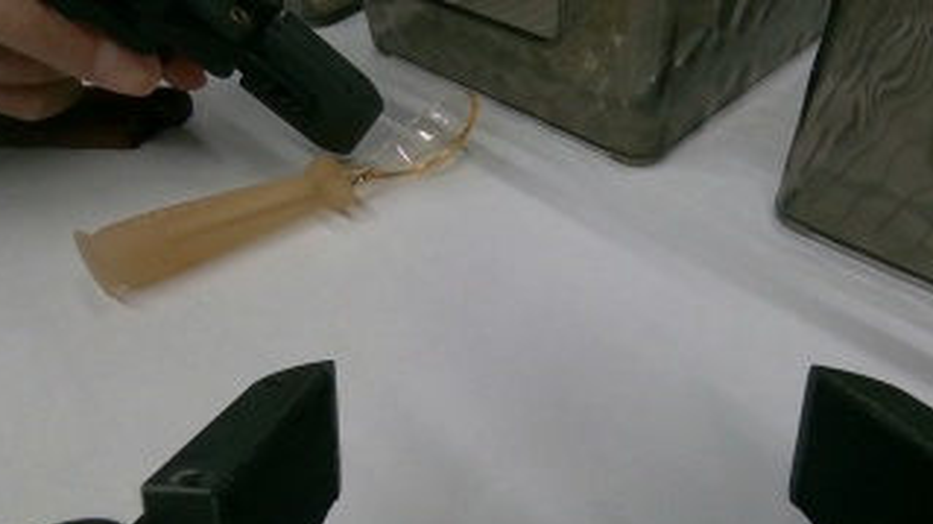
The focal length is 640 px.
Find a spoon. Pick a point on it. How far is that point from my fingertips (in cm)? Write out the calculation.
Where the fingertips would meet: at (552, 388), depth ~ 11.2 cm
Spoon: at (159, 241), depth ~ 18.5 cm
Ahead = object depth - fingertip depth = 18.5 - 11.2 = 7.3 cm
Right of the fingertips ~ -10.9 cm
Down from the fingertips ~ -3.9 cm
Total distance = sqrt(ahead**2 + right**2 + down**2) = sqrt(7.3**2 + (-10.9)**2 + (-3.9)**2) = 13.7 cm
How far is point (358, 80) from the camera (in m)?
0.204
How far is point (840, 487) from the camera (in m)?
0.087
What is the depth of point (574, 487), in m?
0.138
